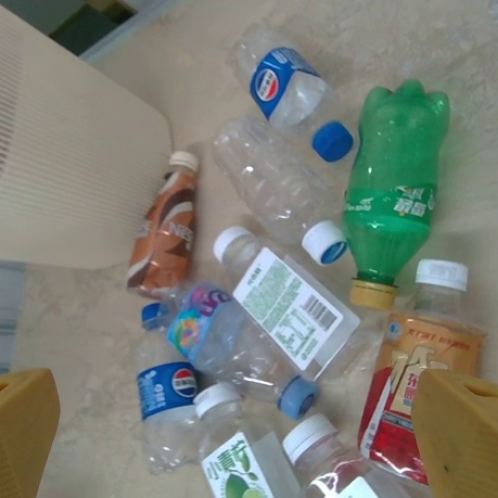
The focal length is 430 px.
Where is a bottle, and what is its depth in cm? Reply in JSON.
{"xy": [404, 124], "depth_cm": 29.4}
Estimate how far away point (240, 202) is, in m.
0.447
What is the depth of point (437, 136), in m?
0.292
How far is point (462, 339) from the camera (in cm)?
24.6
